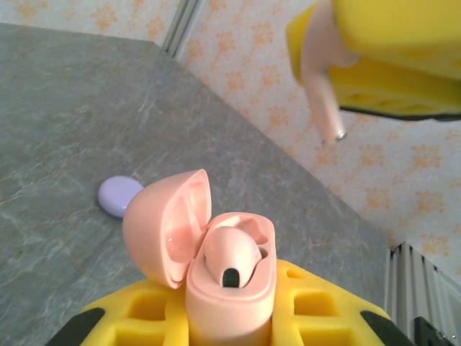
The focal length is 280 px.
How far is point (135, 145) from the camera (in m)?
0.38
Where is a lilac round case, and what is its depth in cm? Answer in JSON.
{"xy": [119, 197], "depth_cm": 28.3}
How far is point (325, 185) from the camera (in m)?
0.66
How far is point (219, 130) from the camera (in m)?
0.54
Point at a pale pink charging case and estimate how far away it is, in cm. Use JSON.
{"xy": [234, 289], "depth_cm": 5.8}
